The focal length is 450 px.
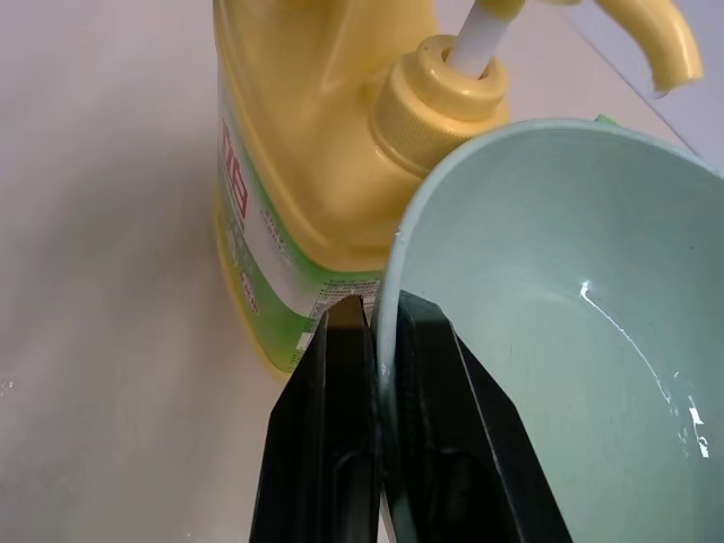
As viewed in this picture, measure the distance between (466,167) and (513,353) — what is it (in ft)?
0.203

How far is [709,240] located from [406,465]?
120mm

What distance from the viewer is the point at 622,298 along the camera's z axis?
0.143 metres

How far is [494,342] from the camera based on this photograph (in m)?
0.129

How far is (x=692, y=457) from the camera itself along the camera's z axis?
0.133 meters

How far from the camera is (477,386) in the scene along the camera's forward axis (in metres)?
0.066

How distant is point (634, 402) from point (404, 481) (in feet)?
0.352

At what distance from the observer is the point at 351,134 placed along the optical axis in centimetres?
12.1

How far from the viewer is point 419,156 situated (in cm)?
11.1

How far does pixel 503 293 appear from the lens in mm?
133

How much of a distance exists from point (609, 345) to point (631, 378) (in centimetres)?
1.2

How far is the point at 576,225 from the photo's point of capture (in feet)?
0.436

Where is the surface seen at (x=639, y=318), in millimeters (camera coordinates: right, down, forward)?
(92, 15, 143)

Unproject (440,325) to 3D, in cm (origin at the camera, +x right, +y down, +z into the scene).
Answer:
(1.4, 0.9, 7.3)

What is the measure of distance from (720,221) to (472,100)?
8.4 cm

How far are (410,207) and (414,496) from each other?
0.047m

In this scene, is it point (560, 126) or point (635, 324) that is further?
point (635, 324)

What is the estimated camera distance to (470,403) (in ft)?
0.207

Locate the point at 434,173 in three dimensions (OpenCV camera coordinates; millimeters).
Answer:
(15, -18, 83)
